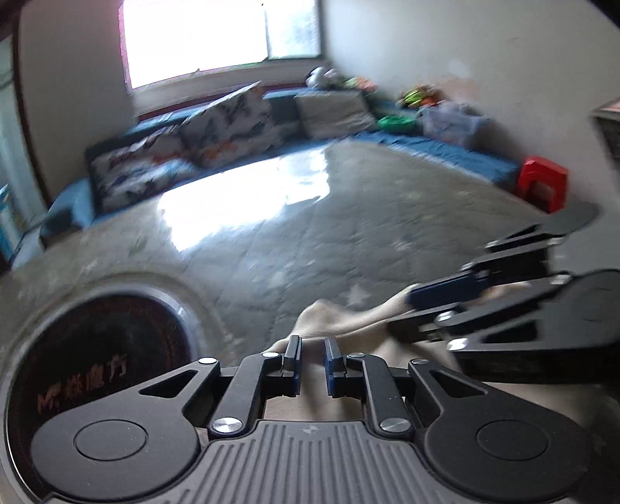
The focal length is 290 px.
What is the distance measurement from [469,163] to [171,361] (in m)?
1.75

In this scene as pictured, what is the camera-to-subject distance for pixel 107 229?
0.37 metres

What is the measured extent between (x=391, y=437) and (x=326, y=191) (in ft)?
1.18

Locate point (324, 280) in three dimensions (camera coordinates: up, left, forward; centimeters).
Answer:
(-0.7, -1.1, 23.9)

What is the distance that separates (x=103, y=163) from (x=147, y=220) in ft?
4.99

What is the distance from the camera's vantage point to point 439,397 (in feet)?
0.23

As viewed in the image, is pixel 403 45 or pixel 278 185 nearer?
pixel 278 185

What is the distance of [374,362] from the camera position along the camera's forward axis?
0.10m

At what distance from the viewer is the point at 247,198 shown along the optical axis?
0.39 m

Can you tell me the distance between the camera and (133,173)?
4.486ft

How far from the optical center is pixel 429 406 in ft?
0.24

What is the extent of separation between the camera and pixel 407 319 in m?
0.16

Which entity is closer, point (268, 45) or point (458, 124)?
point (458, 124)

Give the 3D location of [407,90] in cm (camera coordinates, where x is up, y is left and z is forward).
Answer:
(159.7, -83.6, 205.7)

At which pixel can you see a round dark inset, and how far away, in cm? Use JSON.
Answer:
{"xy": [101, 372], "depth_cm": 17.8}

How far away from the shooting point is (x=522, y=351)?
0.08m

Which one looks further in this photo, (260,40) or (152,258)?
(260,40)

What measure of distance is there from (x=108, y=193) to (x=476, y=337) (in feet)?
5.71
